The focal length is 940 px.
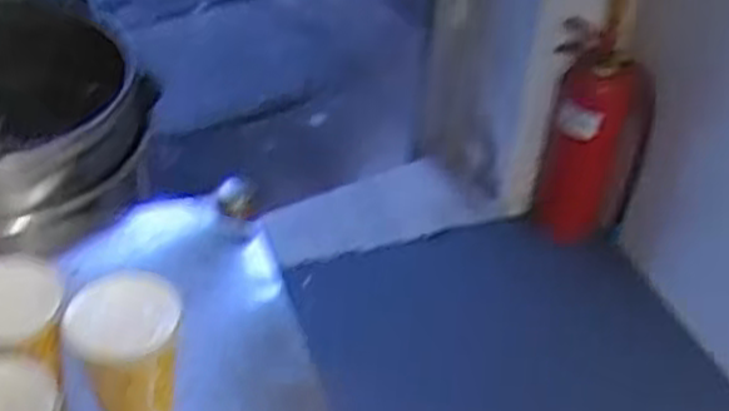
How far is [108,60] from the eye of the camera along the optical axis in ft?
3.321

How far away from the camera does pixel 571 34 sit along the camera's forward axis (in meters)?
1.772

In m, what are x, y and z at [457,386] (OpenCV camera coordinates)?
(0.222, 0.433, 2.255)

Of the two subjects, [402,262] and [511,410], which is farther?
[511,410]

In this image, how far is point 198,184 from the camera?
2.633m

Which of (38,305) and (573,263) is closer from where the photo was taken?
(38,305)

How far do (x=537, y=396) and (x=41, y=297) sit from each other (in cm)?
182.6

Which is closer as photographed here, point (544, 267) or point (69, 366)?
point (69, 366)

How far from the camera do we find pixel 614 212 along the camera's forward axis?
1.999m

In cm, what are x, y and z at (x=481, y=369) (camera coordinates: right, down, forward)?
(27.5, 38.7, 224.0)

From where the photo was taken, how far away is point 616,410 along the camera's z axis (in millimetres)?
2330

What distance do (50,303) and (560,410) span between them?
1880 millimetres

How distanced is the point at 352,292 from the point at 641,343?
694 millimetres

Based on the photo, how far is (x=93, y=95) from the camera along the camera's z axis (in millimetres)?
1050

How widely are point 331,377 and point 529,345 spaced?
1.519 ft

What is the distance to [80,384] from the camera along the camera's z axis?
611 mm

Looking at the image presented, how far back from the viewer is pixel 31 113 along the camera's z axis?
3.472 feet

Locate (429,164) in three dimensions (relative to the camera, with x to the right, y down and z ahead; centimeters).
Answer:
(13.8, -8.7, 207.3)

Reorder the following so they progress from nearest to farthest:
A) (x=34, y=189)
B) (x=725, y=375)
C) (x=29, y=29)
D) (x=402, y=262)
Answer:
(x=34, y=189)
(x=29, y=29)
(x=402, y=262)
(x=725, y=375)

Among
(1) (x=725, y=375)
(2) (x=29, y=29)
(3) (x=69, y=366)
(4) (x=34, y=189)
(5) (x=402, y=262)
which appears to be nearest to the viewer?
(3) (x=69, y=366)

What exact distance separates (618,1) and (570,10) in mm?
726

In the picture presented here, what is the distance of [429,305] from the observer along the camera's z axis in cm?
211.1

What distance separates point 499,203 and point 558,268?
189 mm
